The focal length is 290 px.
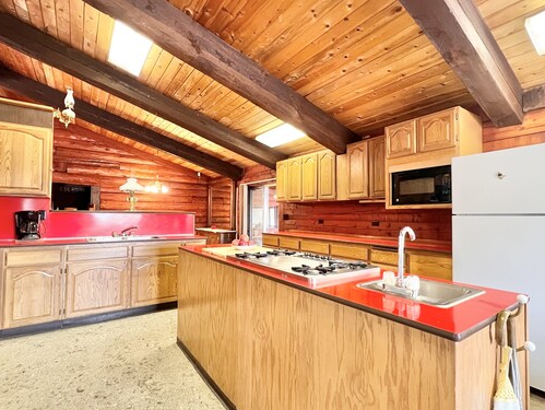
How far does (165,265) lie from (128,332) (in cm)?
95

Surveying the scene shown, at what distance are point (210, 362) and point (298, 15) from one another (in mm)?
2700

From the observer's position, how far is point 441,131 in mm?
2732

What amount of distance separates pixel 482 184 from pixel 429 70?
108 centimetres

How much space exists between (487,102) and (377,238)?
1.94m

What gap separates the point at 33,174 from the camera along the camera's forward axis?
3426 mm

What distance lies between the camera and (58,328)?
10.8ft

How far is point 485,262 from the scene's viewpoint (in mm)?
2141

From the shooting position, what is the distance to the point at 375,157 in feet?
11.6

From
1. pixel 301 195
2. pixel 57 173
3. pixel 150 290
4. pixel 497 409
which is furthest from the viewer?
pixel 57 173

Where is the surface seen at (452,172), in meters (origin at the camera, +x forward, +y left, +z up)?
(2.40, -1.52, 0.27)

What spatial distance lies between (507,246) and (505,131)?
1.29 metres

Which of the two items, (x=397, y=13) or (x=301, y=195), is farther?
(x=301, y=195)

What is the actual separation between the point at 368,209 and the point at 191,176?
555cm

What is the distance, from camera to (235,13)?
2427 millimetres

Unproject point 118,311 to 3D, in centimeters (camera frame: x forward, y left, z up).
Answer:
(363, 184, -128)

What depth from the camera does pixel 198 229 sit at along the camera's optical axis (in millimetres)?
7797

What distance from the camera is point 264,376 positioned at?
1572mm

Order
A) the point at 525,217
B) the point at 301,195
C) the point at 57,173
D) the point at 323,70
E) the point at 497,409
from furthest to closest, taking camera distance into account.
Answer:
the point at 57,173, the point at 301,195, the point at 323,70, the point at 525,217, the point at 497,409

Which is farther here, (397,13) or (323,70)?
(323,70)

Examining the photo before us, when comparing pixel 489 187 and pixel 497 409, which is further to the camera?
pixel 489 187

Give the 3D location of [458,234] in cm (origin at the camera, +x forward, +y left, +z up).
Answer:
(231, -151, -24)

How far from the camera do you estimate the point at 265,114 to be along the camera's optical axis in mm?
4075
